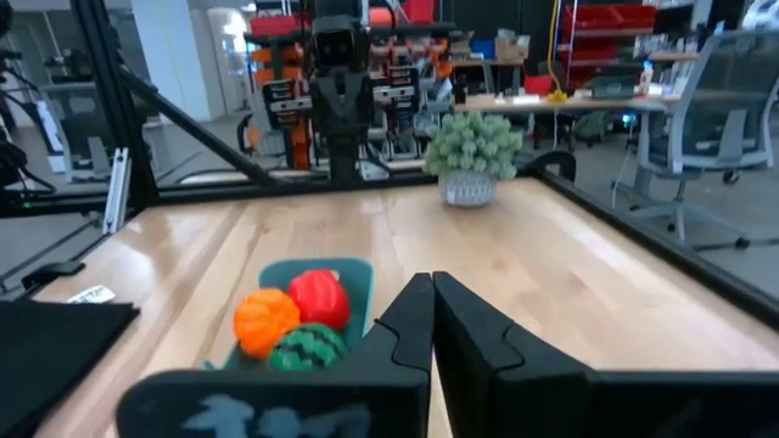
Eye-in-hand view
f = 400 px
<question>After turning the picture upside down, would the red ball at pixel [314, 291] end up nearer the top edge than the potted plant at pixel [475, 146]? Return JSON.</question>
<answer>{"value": "yes"}</answer>
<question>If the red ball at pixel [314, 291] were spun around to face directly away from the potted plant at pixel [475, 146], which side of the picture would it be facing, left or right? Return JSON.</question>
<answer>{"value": "left"}</answer>
